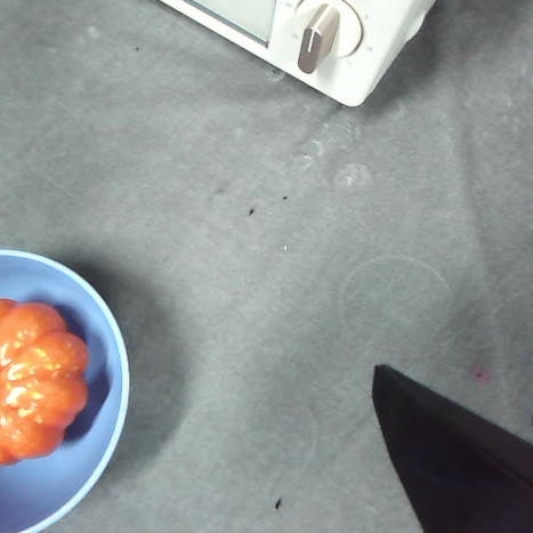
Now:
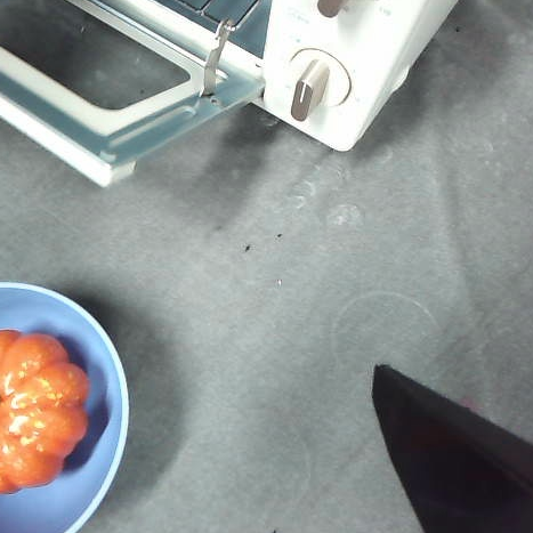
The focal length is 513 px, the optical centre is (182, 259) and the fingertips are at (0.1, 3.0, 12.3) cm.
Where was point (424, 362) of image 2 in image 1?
[434, 328]
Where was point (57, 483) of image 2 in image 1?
[57, 454]
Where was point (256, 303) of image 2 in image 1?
[260, 268]
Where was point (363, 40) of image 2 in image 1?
out of view
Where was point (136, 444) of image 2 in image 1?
[137, 413]
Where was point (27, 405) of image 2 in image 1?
[24, 376]
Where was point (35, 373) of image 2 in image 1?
[32, 344]
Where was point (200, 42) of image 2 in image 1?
out of view
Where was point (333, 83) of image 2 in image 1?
[344, 31]
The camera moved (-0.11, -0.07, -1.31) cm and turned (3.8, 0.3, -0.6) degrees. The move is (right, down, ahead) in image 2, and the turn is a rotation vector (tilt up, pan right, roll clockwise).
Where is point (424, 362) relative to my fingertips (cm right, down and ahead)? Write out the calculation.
Same point in image 1: (434, 328)
Lens distortion: small
Corrected for the turn = (434, 328) rotated by (-3.8, -0.3, 0.6) degrees = (433, 365)
Shift in x = 433 - 424 = 9 px, too small to triangulate
Estimated depth: about 30.3 cm
Right of the camera: about 14.1 cm
Down from the camera: about 6.0 cm
From the fingertips = (right, down, depth) - fingertips = (14.1, 6.0, 30.3) - (0.1, 3.0, 12.3) = (14.0, 3.0, 18.0) cm
If I closed now, would that point be between the fingertips? no
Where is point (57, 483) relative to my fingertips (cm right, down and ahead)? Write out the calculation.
Same point in image 1: (57, 454)
Lens distortion: small
Corrected for the turn = (57, 454) rotated by (-3.8, -0.3, 0.6) degrees = (48, 493)
Shift in y = 493 - 483 = 10 px
Pixels from centre = 493 - 259 = 234 px
Depth = (focal length * move down - pixels from centre * move ahead) / shift = (513 * (-0.07) - 234 * (-1.31)) / 10 = (-35.91 - (-306.54)) / 10 = 270.63 / 10 = 27.1 cm
Right of the camera: about -6.5 cm
Down from the camera: about 11.7 cm
From the fingertips = (right, down, depth) - fingertips = (-6.5, 11.7, 27.1) - (0.1, 3.0, 12.3) = (-6.6, 8.7, 14.8) cm
If I closed now, would that point be between the fingertips? no
